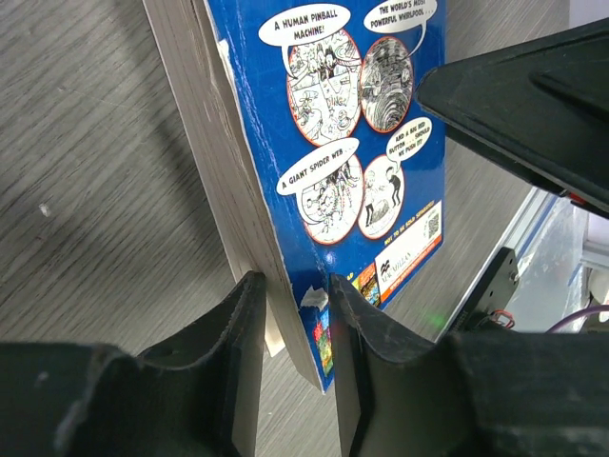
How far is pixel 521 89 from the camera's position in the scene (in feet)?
0.388

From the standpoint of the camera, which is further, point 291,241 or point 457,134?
point 457,134

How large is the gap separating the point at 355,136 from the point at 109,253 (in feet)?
0.323

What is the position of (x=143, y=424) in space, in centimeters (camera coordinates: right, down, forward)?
(-1.7, 2.0, 3.8)

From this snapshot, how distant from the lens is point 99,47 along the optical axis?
0.108m

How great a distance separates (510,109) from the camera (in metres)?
0.120

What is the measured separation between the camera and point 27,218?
10.9 centimetres

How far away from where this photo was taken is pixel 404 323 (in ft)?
0.914

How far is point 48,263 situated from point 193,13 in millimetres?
86

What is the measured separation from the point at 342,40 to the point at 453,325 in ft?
0.931

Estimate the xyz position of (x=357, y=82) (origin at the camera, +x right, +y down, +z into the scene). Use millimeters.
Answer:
(19, -55, 138)

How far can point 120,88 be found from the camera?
0.114 metres

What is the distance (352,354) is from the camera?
0.071 metres

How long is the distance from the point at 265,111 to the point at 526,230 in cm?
37.1

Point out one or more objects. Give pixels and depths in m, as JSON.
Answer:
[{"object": "book", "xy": [324, 124], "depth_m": 0.130}]

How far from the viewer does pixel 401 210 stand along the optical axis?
0.182 metres

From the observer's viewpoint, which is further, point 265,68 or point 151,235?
point 151,235

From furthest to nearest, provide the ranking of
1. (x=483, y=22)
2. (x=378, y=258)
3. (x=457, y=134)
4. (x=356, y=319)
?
(x=483, y=22), (x=457, y=134), (x=378, y=258), (x=356, y=319)
